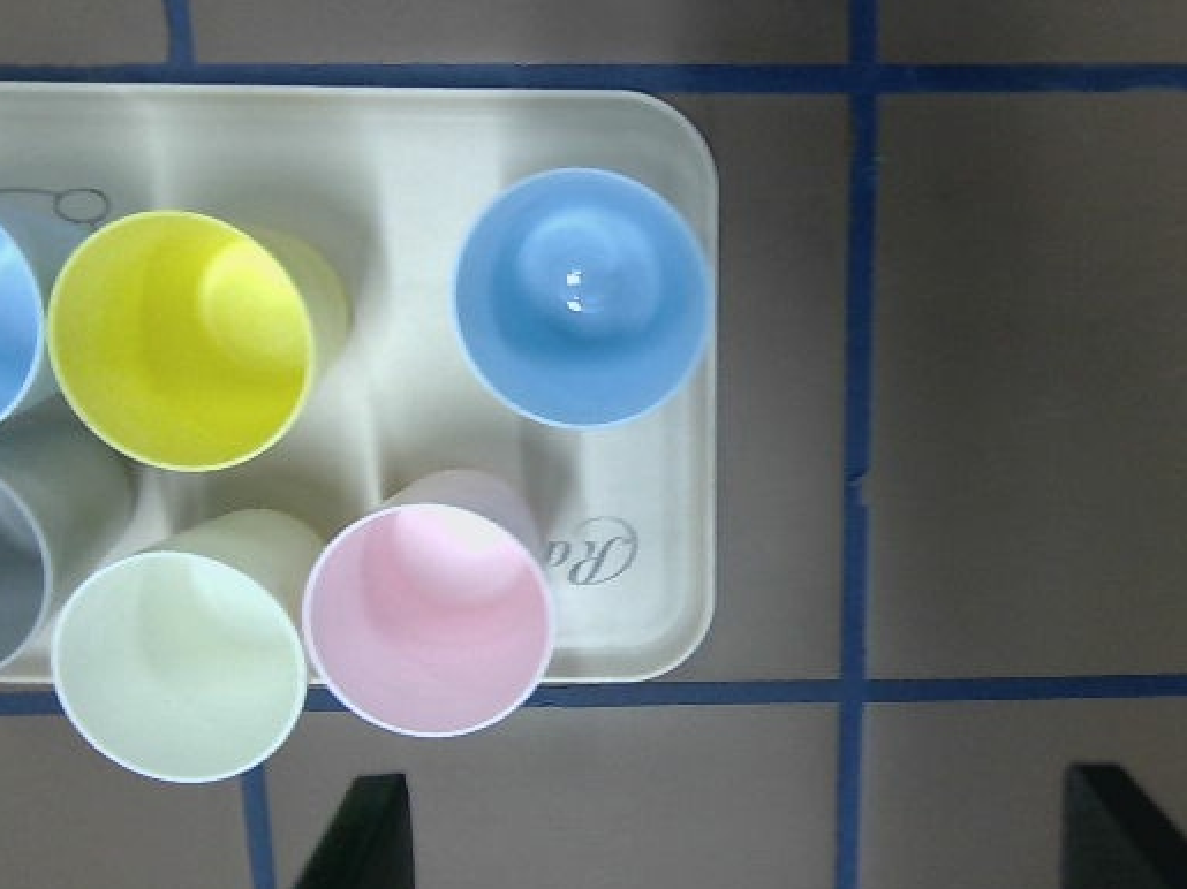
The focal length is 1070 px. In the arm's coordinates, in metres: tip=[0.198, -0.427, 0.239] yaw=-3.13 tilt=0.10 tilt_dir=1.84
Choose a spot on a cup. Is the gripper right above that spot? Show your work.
Cup: at (427, 606)
Spot straight below the gripper: (664, 435)
Offset right in the picture ≈ -0.082 m
Offset up in the picture ≈ -0.046 m
Picture right, in the arm's axes = (cos(yaw), sin(yaw)) = (cos(-3.13), sin(-3.13)) = (-1.000, -0.012)
Picture up, in the arm's axes = (-sin(yaw), cos(yaw)) = (0.012, -1.000)
Move = offset right × picture right + offset up × picture up = -0.082 × (-1.000, -0.012) + (-0.046) × (0.012, -1.000) = (0.081, 0.047) m
Target = tip + move = (0.198, -0.427) + (0.081, 0.047) = (0.279, -0.380) m
Length of the move = √(0.081² + 0.047²) = 0.094 m
Lined up (within 0.02 m)? 0.094 ≥ 0.02, so no
